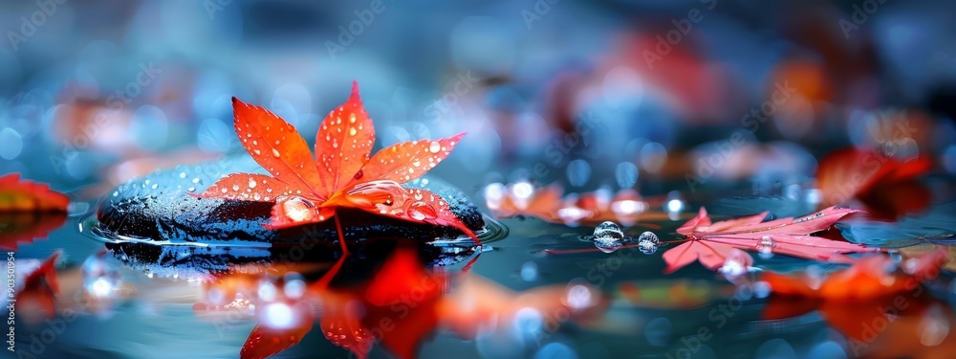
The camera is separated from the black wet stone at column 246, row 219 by 278 millimetres.
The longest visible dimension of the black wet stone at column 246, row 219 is 93 millimetres.
